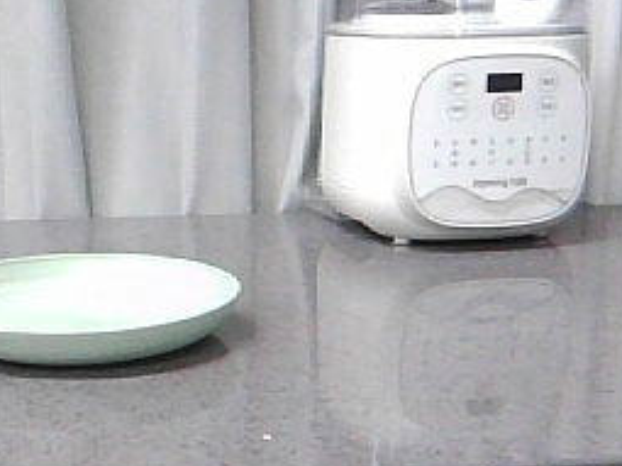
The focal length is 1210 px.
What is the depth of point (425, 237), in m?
0.959
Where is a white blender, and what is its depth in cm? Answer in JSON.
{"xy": [454, 59], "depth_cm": 89.7}
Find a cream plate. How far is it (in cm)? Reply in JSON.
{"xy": [59, 306], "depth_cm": 75.9}
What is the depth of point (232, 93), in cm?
108.7
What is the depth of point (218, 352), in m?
0.695
